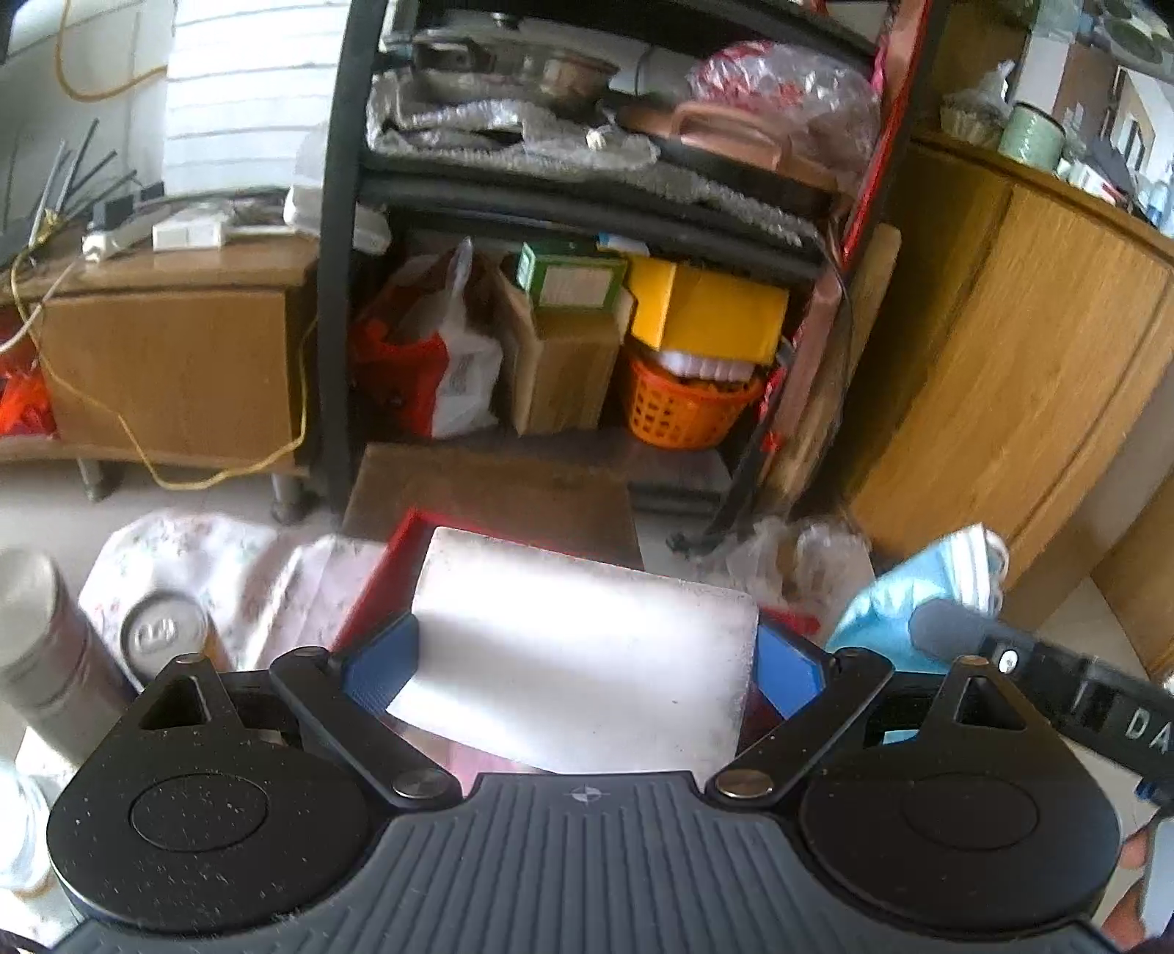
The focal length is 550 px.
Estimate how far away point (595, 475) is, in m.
0.573
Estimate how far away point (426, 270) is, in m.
0.693
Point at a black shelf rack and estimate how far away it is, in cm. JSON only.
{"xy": [430, 194], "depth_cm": 45.9}
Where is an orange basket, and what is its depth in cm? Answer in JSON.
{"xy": [679, 415], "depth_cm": 79.7}
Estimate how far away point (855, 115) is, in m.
0.423
